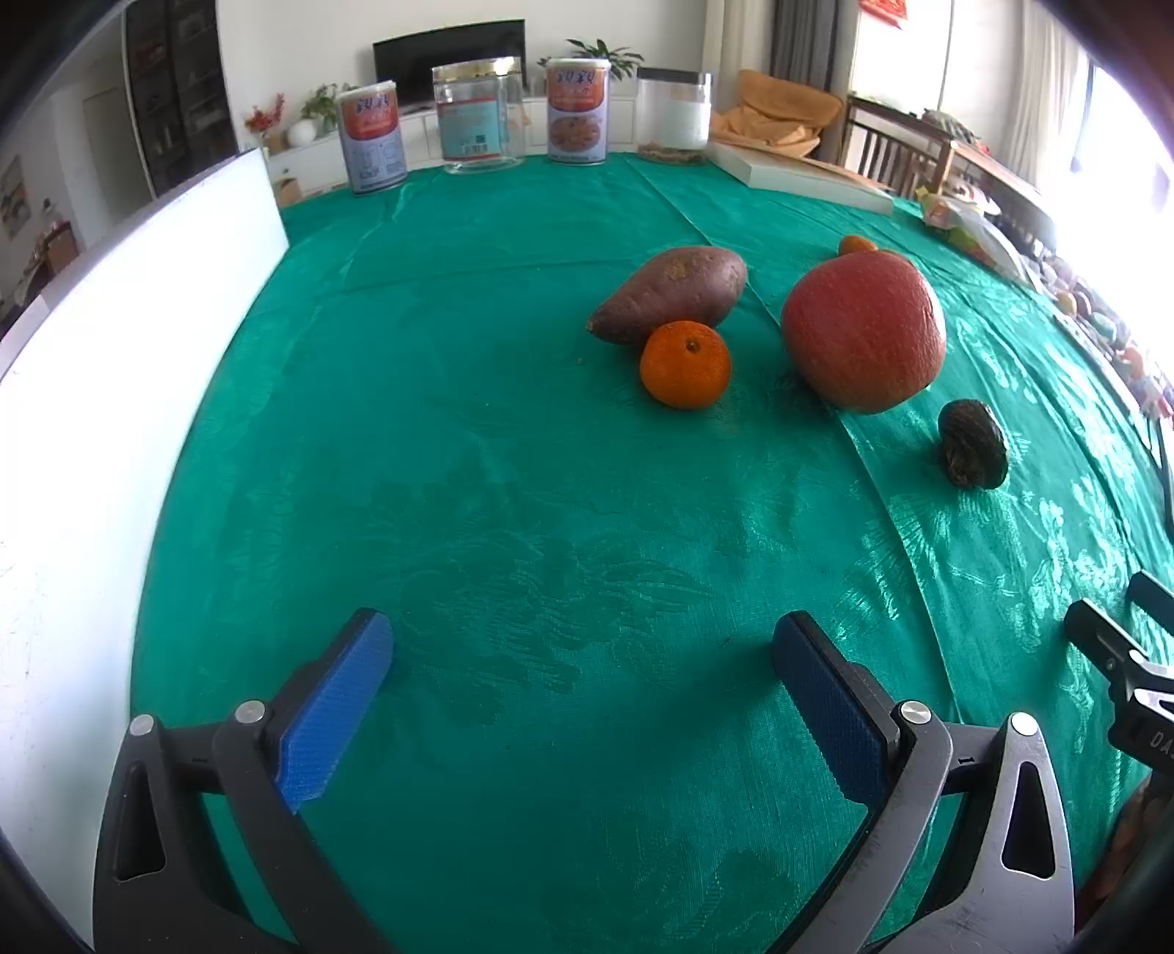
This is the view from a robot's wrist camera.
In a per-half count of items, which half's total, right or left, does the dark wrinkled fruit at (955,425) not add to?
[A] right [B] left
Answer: B
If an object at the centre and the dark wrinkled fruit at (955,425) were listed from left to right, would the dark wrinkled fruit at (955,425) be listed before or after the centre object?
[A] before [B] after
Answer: B
